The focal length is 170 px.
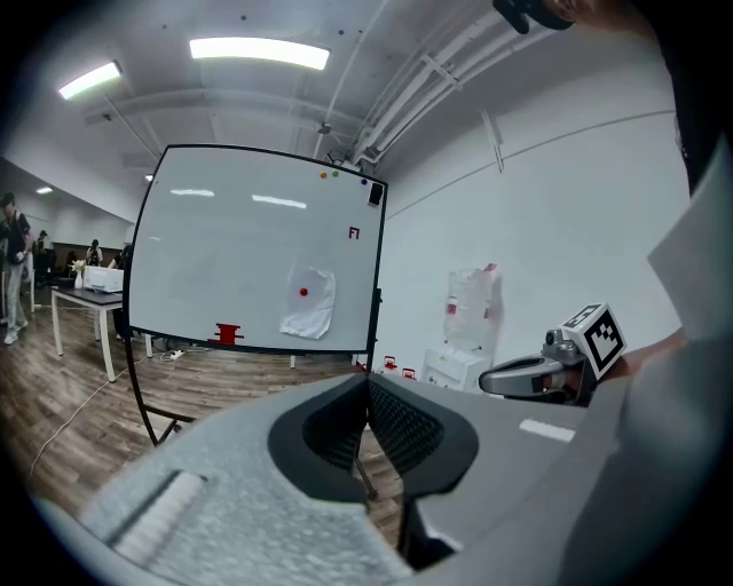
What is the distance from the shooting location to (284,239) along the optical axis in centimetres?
68.3

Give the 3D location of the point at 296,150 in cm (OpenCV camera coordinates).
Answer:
(-128.8, -258.0, 252.1)

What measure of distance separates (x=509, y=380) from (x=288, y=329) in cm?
72.4

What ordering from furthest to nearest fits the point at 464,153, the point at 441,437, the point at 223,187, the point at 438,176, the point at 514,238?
the point at 438,176, the point at 464,153, the point at 514,238, the point at 223,187, the point at 441,437

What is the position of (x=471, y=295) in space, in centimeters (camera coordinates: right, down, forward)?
(57.8, 2.7, 87.0)

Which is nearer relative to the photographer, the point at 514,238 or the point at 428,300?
the point at 514,238

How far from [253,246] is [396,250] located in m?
1.615

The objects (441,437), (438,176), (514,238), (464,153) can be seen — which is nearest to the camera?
(441,437)

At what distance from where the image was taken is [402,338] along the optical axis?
1.706 meters

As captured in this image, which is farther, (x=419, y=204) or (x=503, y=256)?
(x=419, y=204)

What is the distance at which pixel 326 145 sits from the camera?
2.224 metres

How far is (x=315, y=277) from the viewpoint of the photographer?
0.738 m

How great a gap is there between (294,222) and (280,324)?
44.7 cm

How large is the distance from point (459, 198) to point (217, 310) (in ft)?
5.759

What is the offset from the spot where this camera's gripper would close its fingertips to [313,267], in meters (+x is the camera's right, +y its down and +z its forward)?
(-0.241, -0.158, 0.626)

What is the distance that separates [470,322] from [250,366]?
8.211 ft

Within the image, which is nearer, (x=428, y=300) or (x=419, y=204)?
(x=428, y=300)

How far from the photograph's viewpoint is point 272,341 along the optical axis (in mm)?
676

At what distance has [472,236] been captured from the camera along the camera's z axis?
3.686 ft

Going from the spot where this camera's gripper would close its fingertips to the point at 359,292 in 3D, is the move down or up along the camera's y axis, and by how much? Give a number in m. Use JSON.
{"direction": "up", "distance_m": 0.047}

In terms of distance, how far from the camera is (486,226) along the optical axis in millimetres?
1020

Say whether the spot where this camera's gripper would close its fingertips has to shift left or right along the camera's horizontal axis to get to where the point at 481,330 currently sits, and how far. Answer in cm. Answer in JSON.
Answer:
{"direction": "right", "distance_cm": 64.2}

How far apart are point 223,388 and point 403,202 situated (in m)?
2.932

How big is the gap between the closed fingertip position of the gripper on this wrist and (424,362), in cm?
106.9

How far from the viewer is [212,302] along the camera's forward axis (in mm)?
576

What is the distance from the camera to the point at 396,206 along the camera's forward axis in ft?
6.886

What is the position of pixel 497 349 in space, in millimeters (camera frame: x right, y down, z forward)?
(793, 356, 871)
